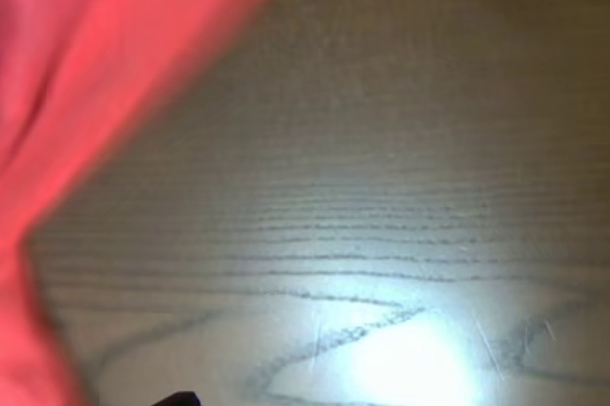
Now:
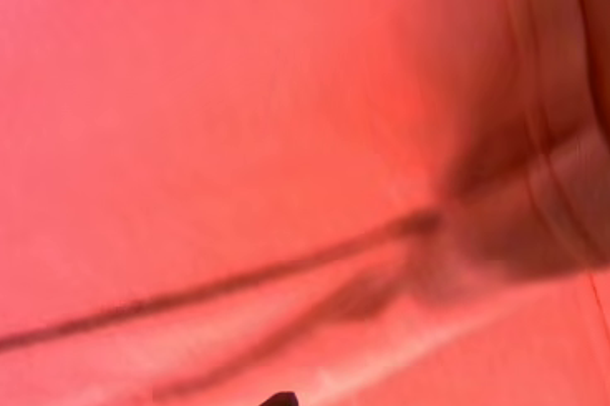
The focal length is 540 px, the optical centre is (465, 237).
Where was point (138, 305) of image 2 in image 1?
out of view
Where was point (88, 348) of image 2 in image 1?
out of view
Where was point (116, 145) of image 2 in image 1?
out of view
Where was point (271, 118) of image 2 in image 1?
out of view
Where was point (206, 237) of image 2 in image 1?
out of view
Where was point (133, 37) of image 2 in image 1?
out of view
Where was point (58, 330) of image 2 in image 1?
out of view
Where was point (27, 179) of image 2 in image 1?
out of view
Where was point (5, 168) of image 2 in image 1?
out of view
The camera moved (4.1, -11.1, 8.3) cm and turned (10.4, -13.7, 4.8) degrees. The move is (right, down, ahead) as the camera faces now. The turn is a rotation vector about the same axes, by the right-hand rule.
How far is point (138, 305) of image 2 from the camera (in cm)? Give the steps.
In image 1: out of view, so can't triangulate
Depth by eye: about 18.5 cm
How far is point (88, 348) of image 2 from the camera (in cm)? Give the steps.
In image 1: out of view, so can't triangulate
Depth by eye: about 19.2 cm
